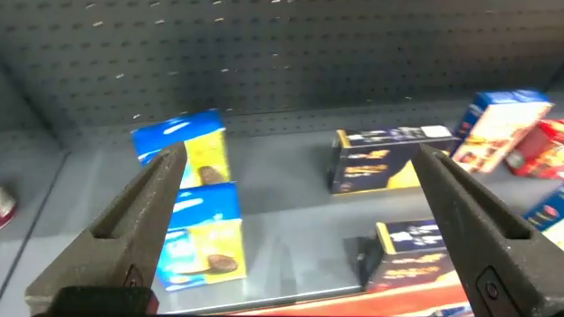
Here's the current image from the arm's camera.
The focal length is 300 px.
Question: What's the range from the camera to point [269, 254]? Reply in plain English.
Answer: That's 0.385 metres.

Question: From where this photo was taken, how far away is point [203, 146]? Reply in plain English.
Answer: Looks like 0.331 metres.

Question: Would you say point [401, 49] sits under 1 metre away from the camera?
Answer: yes

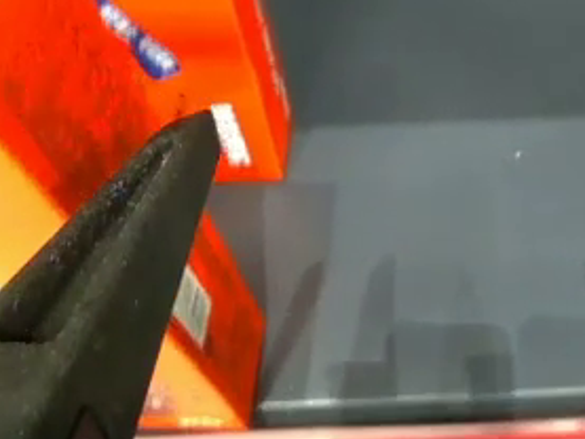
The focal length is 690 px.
Question: What's the range from the camera to point [442, 252]? Reply in plain English.
Answer: That's 0.268 metres.

Question: From where this photo was taken, how far away is point [520, 180]? Reply in plain English.
Answer: Looks like 0.279 metres.

Question: Would you say point [309, 201] sits under 0.1 metres away from the camera?
Answer: no

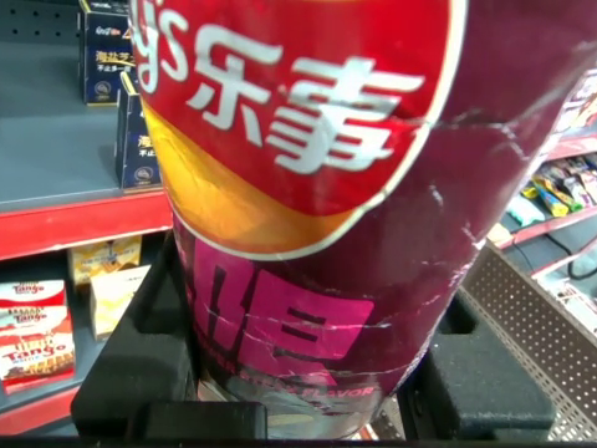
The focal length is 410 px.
Question: What's the range from the camera to point [132, 416]? Reply in plain English.
Answer: That's 0.064 metres.

Question: From where this photo was taken, how far away is point [113, 40]? Reply in plain English.
Answer: Looks like 0.406 metres.

Question: Would you say point [296, 350] sits under 0.028 metres away from the camera?
Answer: no

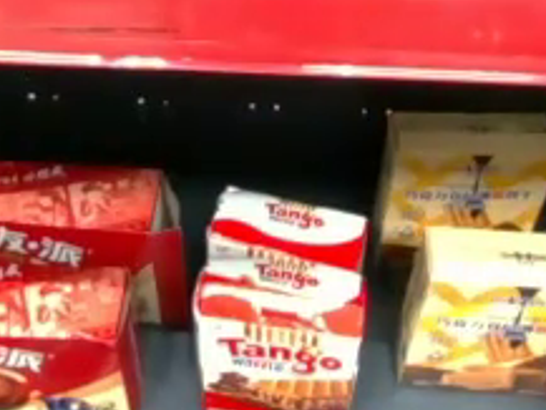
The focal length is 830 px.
Question: What's the range from the camera to point [64, 212]? Reply in plain English.
Answer: That's 0.586 metres.

Question: From where this photo was taken, how far away is point [328, 328]? Reply in plain English.
Answer: Looks like 0.526 metres.

Question: Would you say point [484, 391] sits under 0.3 metres away from the camera?
Answer: no

